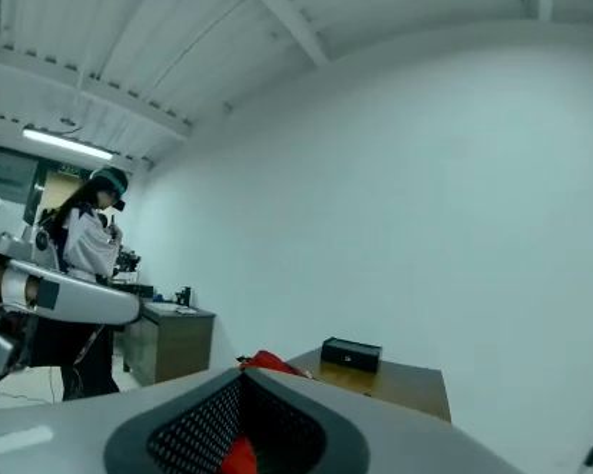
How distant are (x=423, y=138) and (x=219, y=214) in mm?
1567

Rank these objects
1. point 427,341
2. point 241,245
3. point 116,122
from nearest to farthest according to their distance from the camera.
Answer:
point 427,341, point 241,245, point 116,122

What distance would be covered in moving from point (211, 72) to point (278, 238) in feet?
6.06

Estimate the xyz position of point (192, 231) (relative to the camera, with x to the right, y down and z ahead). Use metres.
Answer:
(-1.035, -0.078, 2.013)

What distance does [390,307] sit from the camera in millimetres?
993

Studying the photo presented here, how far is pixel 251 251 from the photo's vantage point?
1528 mm

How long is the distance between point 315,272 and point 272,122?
1291 mm

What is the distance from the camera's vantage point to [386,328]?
972 millimetres

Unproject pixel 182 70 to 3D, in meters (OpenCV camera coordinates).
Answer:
(-1.031, -1.727, 1.739)

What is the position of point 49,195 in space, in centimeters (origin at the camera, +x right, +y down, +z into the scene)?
(-408.3, -91.4, 221.3)

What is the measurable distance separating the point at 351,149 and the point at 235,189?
3.213ft

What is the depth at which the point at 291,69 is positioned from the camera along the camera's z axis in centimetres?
179.4

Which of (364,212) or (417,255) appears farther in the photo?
(364,212)

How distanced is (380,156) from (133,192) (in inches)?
155.61

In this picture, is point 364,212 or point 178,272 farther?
point 178,272

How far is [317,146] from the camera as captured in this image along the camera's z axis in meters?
1.43

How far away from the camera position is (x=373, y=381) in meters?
0.68

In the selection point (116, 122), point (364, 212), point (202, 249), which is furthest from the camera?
point (116, 122)

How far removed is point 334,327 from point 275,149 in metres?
1.31

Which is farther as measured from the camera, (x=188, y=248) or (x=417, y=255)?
(x=188, y=248)

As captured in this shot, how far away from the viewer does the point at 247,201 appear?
1674 mm

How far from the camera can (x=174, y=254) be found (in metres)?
2.12

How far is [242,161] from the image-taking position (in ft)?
5.99
